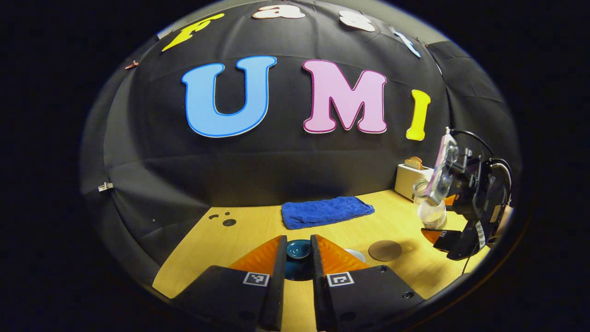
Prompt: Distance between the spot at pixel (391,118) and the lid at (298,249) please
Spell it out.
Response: twenty-six inches

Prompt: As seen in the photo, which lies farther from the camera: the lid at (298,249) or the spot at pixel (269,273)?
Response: the lid at (298,249)

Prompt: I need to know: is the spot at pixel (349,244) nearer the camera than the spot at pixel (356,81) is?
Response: yes

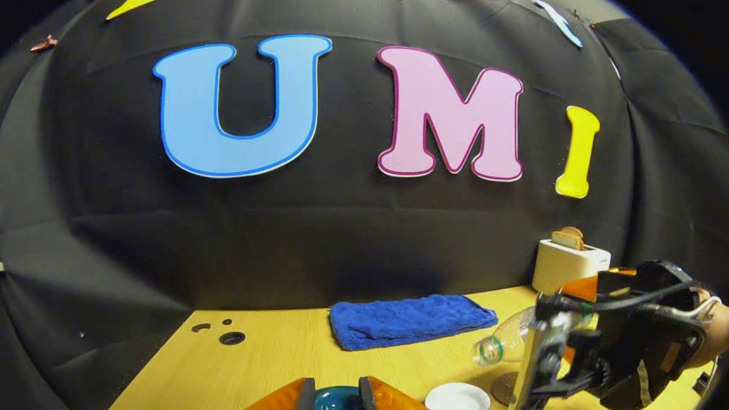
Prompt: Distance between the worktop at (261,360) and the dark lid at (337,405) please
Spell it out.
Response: fifteen inches

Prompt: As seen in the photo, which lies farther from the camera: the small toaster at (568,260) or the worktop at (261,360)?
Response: the small toaster

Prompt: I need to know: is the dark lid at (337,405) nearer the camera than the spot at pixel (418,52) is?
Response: yes

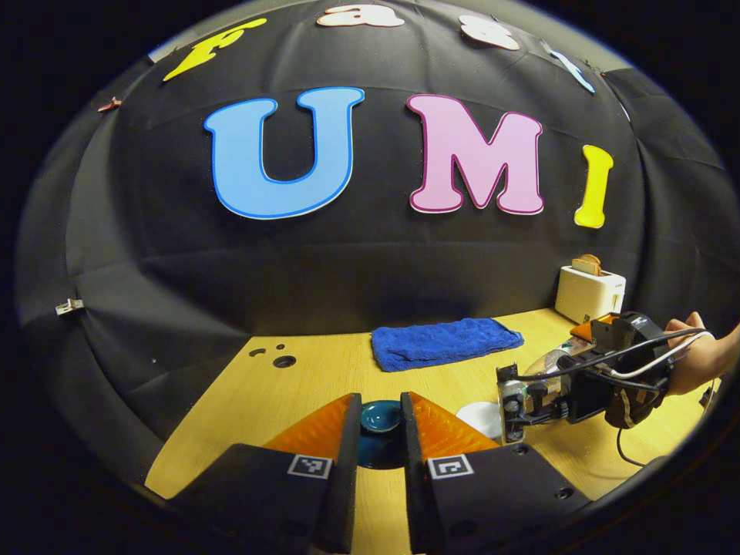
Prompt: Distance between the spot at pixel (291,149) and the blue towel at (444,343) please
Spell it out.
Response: twenty-two inches

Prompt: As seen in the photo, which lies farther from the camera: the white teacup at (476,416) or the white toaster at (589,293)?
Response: the white toaster

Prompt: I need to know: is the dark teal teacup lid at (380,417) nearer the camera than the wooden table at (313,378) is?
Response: yes

